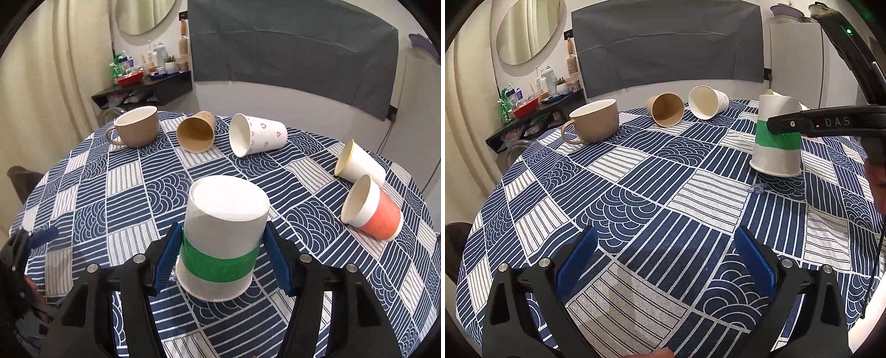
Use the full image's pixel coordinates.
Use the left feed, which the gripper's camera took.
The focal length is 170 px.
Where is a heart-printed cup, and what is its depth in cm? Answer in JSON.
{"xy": [257, 135], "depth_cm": 25.3}
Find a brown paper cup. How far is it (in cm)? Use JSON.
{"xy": [196, 135], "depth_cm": 32.6}
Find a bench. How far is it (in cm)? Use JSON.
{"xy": [132, 176], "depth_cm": 27.0}
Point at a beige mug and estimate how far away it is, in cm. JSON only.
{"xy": [136, 126], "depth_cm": 29.1}
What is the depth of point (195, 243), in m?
0.101
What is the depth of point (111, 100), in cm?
86.5
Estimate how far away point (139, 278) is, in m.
0.061
